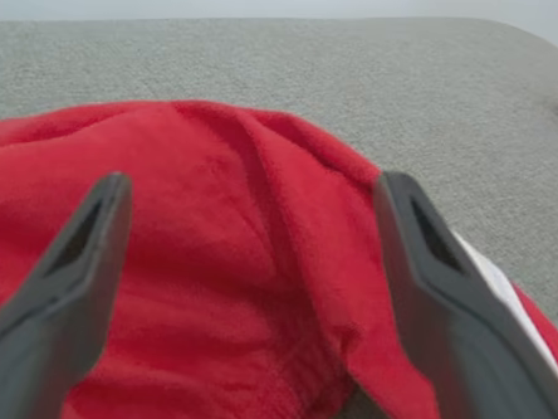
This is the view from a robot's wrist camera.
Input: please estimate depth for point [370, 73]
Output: I'd say 39 centimetres.
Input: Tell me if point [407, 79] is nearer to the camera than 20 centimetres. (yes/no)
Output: No
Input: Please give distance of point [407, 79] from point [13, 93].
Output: roughly 25 centimetres
